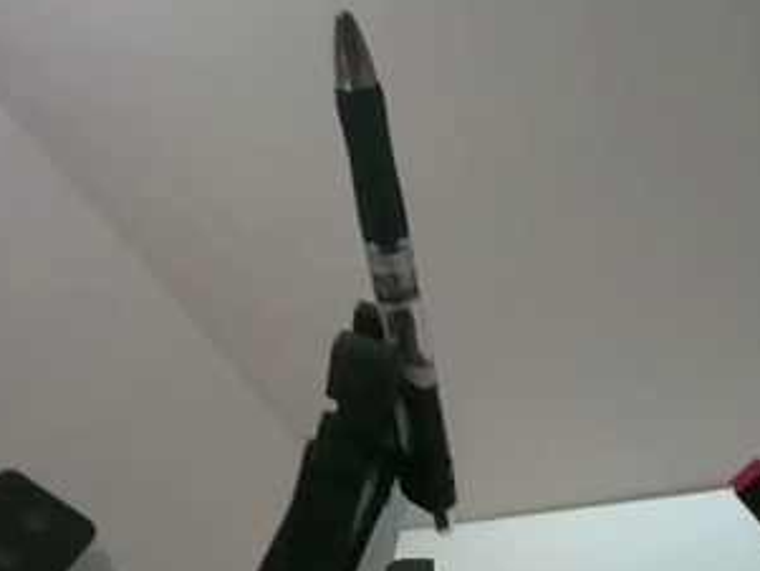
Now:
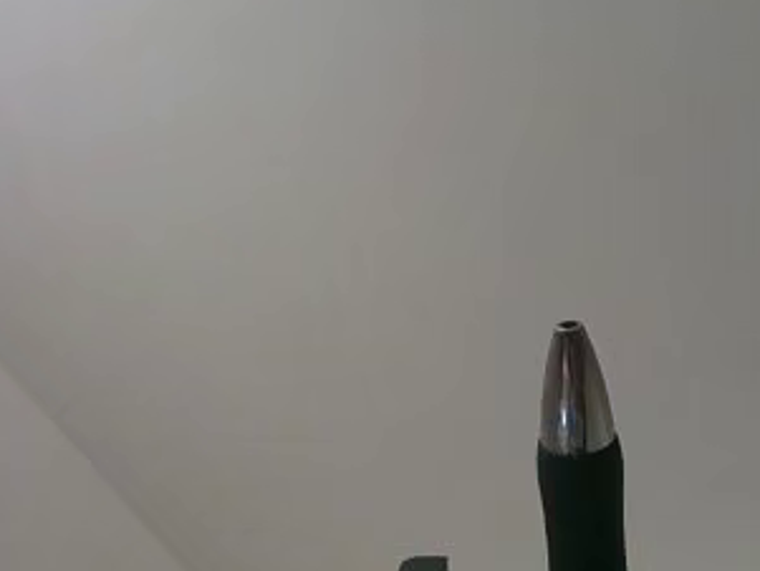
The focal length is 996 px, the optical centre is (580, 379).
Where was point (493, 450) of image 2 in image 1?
[473, 242]
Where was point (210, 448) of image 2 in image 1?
[249, 253]
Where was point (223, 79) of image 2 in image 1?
out of view
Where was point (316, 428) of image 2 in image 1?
[333, 229]
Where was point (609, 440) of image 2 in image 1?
[370, 79]
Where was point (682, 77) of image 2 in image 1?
out of view
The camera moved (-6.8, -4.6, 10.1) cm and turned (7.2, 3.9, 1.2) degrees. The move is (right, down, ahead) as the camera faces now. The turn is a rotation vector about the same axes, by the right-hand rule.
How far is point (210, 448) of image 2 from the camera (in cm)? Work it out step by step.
Same point in image 1: (249, 253)
Lens distortion: small
Without the rotation = (249, 253) rotated by (-7.2, -3.9, -1.2) degrees = (173, 385)
Parallax in y = 385 - 448 = -63 px
Pixels from centre = 385 - 379 = 6 px
Depth = (focal length * move down - pixels from centre * move ahead) / parallax = (996 * (-4.6) - 6 * 10.1) / (-63) = (-4581.6 - 60.6) / (-63) = -4642.2 / (-63) = 73.7 cm
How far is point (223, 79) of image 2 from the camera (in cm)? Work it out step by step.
Same point in image 1: out of view, so can't triangulate
Estimated depth ~ 50.0 cm
